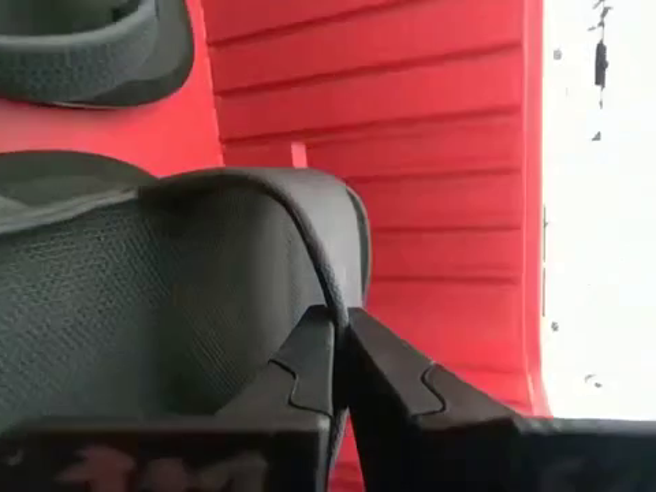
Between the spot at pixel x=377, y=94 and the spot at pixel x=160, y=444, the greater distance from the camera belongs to the spot at pixel x=377, y=94.
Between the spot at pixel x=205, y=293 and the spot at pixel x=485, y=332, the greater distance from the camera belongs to the spot at pixel x=485, y=332.
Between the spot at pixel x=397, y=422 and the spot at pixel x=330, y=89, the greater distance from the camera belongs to the spot at pixel x=330, y=89.
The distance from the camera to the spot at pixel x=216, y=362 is 14 cm.
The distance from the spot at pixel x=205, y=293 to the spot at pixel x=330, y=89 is 20 cm.
